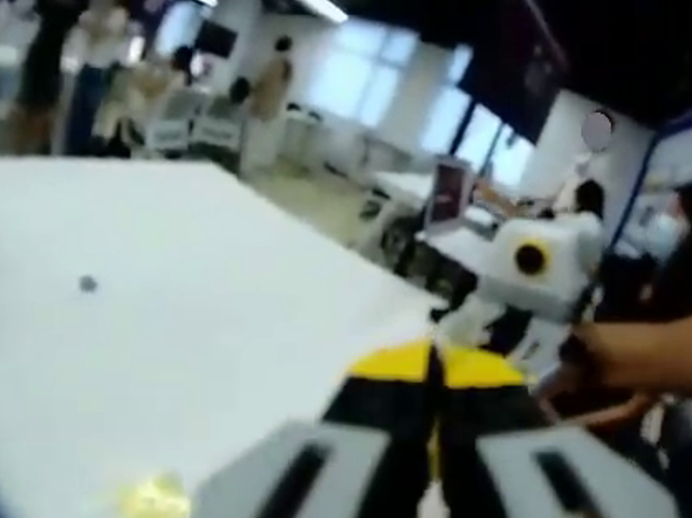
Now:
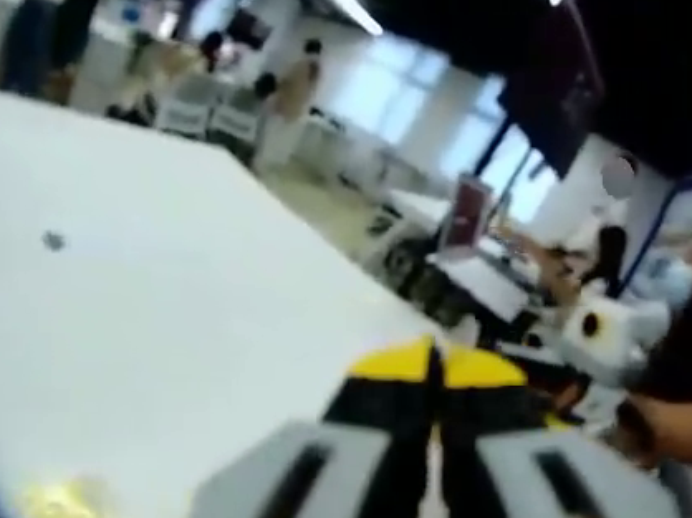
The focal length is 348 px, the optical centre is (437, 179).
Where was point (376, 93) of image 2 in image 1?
[349, 79]
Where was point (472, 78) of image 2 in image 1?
[442, 51]
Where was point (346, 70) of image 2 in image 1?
[317, 60]
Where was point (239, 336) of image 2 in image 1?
[265, 333]
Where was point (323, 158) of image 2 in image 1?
[307, 150]
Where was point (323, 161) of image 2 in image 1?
[307, 153]
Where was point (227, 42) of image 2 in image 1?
[196, 55]
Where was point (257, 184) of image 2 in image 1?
[251, 193]
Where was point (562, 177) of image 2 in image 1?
[535, 144]
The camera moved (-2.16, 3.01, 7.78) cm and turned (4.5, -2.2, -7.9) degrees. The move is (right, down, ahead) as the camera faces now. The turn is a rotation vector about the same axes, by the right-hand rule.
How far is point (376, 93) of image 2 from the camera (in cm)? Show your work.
Match in image 1: (349, 79)
Lens distortion: small
With the camera's turn undone = (349, 79) rotated by (-4.5, 2.2, 7.9) degrees = (377, 99)
Disparity in y = 99 - 93 = 6 px, too small to triangulate
Depth ≈ 486.5 cm
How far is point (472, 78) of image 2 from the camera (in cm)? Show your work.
Match in image 1: (442, 51)
Lens distortion: small
With the camera's turn undone = (442, 51) rotated by (-4.5, 2.2, 7.9) degrees = (470, 84)
Disparity in y = 84 - 78 = 6 px, too small to triangulate
Depth ≈ 460.4 cm
